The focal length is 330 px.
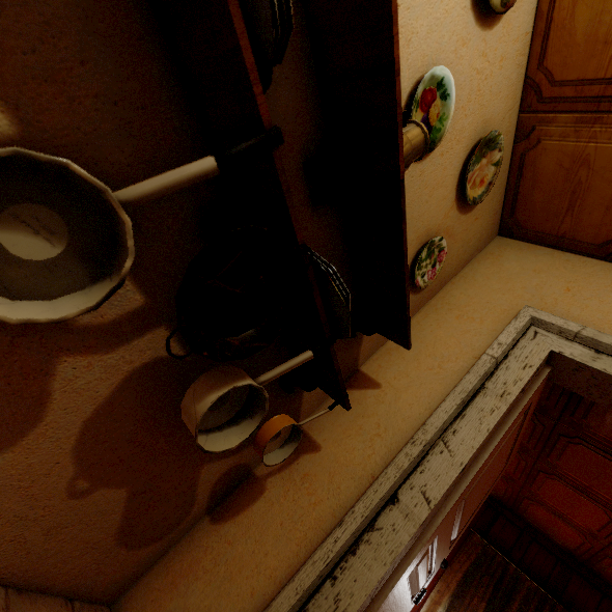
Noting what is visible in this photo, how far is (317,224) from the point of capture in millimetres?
1209

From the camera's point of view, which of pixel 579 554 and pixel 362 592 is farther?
pixel 579 554

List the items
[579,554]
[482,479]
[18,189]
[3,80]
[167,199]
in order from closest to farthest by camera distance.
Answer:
1. [18,189]
2. [3,80]
3. [167,199]
4. [482,479]
5. [579,554]

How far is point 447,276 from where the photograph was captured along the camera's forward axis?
2.10 meters

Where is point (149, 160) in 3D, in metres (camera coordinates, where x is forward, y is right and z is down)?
(0.78, -0.37, -0.34)

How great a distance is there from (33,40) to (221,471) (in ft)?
4.70

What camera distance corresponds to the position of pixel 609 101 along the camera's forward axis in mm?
1573

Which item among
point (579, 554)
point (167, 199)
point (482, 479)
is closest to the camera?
point (167, 199)

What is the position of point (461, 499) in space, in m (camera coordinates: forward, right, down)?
(1.44, 0.68, 0.85)

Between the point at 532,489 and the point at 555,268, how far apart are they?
326 cm

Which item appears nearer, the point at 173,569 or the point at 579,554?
the point at 173,569

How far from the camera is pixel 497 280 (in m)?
2.06

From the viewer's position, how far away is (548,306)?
6.00 ft

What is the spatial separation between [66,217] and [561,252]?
2538 mm

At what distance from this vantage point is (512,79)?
1686 millimetres

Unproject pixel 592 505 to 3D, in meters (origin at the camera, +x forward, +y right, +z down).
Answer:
(3.30, 2.85, 1.99)

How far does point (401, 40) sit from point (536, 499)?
16.2ft

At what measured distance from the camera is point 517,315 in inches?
70.0

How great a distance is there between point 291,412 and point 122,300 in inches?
38.2

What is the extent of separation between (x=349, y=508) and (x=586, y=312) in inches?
61.6

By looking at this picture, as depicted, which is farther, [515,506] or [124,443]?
[515,506]

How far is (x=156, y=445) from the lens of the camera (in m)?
1.12

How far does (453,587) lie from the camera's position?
4.11 meters
